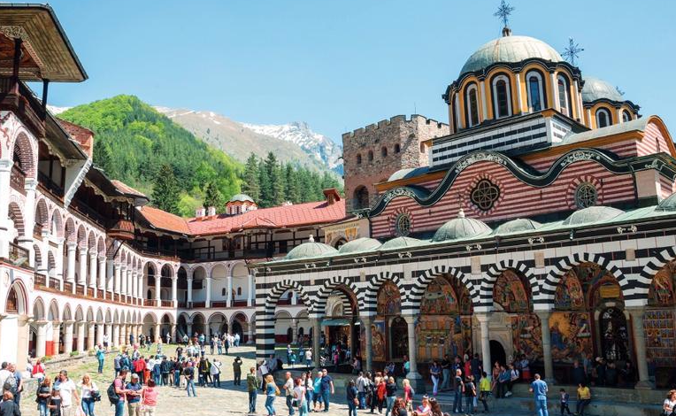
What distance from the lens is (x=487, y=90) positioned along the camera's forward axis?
27388mm

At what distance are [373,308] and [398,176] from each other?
24.8 feet

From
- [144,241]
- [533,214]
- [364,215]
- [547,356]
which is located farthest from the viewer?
[144,241]

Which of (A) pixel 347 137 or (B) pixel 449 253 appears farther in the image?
(A) pixel 347 137

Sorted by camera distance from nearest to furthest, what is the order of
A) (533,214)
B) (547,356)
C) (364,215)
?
(547,356) < (533,214) < (364,215)

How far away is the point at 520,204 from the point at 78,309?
76.1ft

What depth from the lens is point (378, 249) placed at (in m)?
23.2

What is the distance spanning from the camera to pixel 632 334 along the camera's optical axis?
2070 centimetres

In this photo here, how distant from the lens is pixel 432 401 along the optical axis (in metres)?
11.8

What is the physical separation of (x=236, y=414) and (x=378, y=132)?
3287 centimetres

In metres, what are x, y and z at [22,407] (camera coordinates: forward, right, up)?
(16.36, -7.74, -4.90)

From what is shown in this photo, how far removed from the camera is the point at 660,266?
56.9ft

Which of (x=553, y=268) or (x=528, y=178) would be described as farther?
(x=528, y=178)

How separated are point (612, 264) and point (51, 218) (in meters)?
22.8

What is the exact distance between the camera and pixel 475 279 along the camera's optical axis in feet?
67.3

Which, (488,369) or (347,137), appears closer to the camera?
(488,369)

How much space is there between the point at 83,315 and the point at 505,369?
79.2 ft

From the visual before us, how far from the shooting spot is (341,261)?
24040mm

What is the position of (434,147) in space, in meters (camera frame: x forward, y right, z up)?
(28.63, 4.04, 2.54)

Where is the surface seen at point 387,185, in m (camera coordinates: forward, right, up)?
(29.01, 2.11, 0.96)

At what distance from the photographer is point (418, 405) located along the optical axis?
1827cm

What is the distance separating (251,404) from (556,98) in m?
17.0

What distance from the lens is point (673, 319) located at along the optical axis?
1993 centimetres
